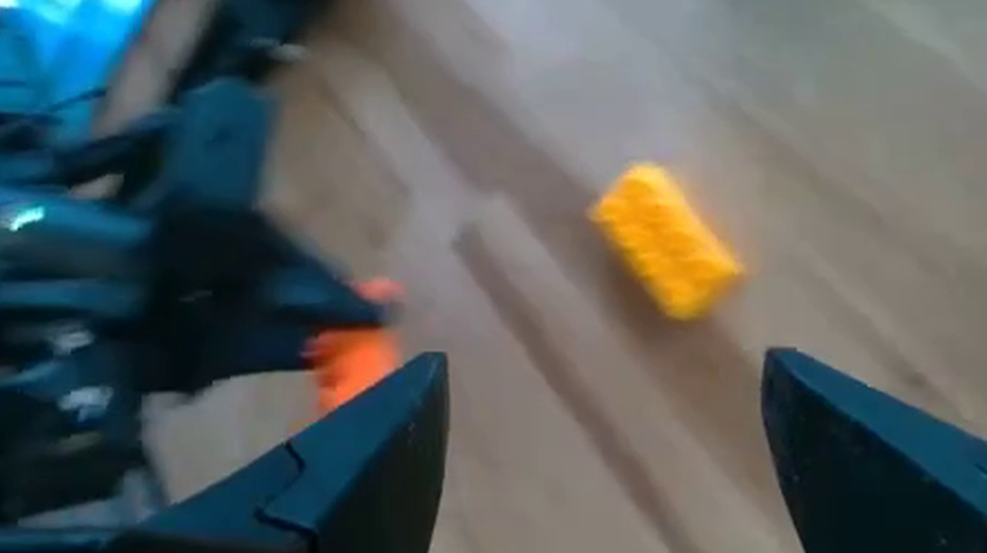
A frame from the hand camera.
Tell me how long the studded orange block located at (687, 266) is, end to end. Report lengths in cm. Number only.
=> 7
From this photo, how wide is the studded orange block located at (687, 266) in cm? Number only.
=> 4
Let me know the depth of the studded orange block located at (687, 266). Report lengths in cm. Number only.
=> 30
